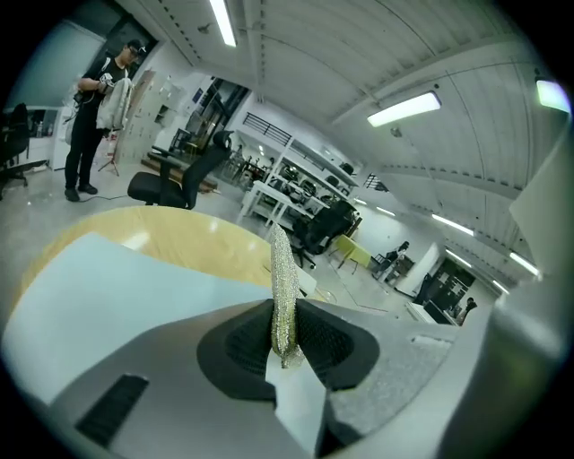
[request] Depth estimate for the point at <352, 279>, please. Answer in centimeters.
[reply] approximately 290.2 cm
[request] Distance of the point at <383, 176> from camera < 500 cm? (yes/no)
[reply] yes
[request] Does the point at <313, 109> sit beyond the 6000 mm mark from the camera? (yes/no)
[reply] no
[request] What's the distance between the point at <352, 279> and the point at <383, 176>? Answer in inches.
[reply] approximately 120.5 in
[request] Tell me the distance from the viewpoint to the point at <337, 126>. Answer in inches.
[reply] approximately 110.6 in
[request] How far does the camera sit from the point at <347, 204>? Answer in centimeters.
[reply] approximately 160.8 cm
